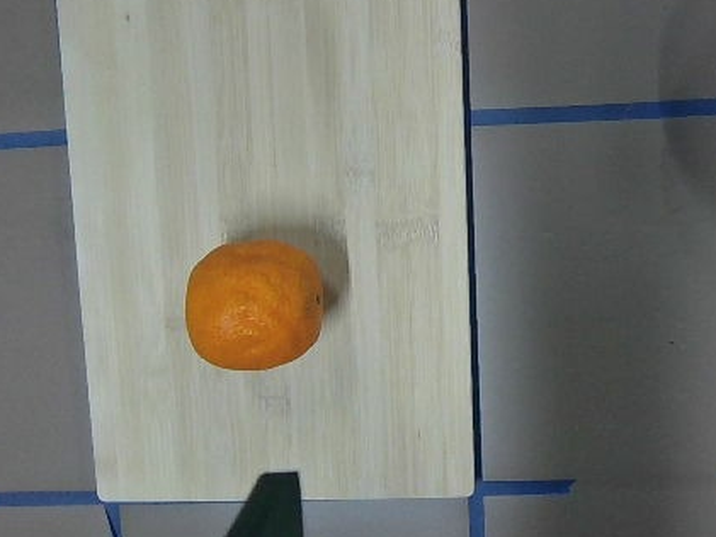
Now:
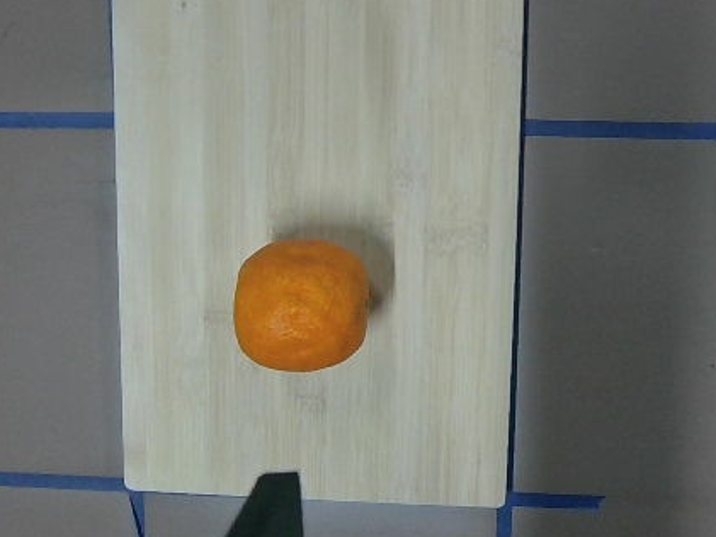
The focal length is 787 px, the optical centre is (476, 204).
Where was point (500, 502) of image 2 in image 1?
[470, 491]
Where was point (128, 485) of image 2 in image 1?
[101, 497]
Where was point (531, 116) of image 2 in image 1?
[475, 106]
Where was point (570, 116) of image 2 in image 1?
[513, 104]
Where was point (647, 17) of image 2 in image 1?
[581, 2]
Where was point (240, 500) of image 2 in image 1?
[221, 503]
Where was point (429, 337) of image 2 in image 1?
[389, 331]
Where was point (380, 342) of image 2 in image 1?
[338, 339]
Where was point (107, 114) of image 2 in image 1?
[62, 131]
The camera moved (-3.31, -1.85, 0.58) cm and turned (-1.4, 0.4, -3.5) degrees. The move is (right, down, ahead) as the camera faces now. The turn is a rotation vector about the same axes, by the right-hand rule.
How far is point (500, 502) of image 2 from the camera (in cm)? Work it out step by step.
Same point in image 1: (470, 491)
Lens distortion: small
With the camera's turn undone = (470, 491) rotated by (1.4, -0.4, 3.5) degrees = (448, 468)
Shift in x = 448 − 500 = -52 px
Pixels from centre = 448 − 476 = -28 px
Depth = (focal length × move right − pixels from centre × move ahead) / shift = (787 × (-3.31) − (-28) × 0.58) / (-52) = (-2604.97 − (-16.24)) / (-52) = -2588.73 / (-52) = 49.8 cm
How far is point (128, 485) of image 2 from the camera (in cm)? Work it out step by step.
Same point in image 1: (101, 497)
Lens distortion: small
With the camera's turn undone = (101, 497) rotated by (1.4, -0.4, 3.5) degrees = (81, 453)
Shift in x = 81 − 128 = -47 px
Pixels from centre = 81 − 476 = -395 px
Depth = (focal length × move right − pixels from centre × move ahead) / shift = (787 × (-3.31) − (-395) × 0.58) / (-47) = (-2604.97 − (-229.1)) / (-47) = -2375.87 / (-47) = 50.6 cm
